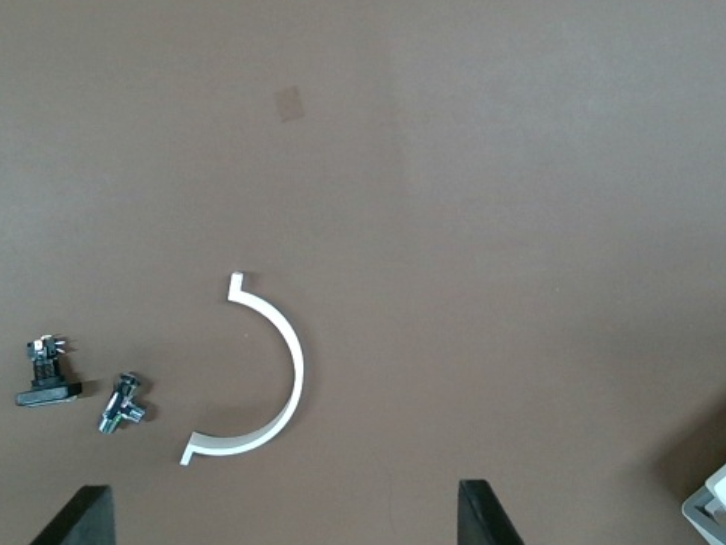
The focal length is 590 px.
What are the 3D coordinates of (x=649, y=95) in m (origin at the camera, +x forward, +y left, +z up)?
(0.565, -0.269, 0.166)

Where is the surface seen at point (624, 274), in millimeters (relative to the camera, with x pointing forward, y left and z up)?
(580, -252, -2)

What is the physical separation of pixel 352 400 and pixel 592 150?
1.087 feet

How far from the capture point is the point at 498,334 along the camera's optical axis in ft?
1.89

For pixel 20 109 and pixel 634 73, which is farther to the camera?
pixel 634 73

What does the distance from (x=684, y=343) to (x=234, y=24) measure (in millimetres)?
529

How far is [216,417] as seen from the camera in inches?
22.25

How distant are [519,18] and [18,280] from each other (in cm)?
53.2

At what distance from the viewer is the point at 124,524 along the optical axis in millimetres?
568

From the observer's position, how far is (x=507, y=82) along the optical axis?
1.818 feet

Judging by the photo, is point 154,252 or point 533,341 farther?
point 533,341

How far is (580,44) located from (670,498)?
45.7cm

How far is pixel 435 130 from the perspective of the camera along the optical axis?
1.816 ft

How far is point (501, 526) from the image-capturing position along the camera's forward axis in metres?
0.13

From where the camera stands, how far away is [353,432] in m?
0.58

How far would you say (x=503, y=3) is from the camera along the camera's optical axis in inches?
21.53

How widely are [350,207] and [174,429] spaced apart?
0.28 metres

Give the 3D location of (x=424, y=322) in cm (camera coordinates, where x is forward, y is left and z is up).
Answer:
(57.1, -5.9, -4.8)

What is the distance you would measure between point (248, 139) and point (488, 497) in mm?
460

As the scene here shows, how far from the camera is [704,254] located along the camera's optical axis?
0.58 m

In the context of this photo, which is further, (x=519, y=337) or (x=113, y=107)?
(x=519, y=337)
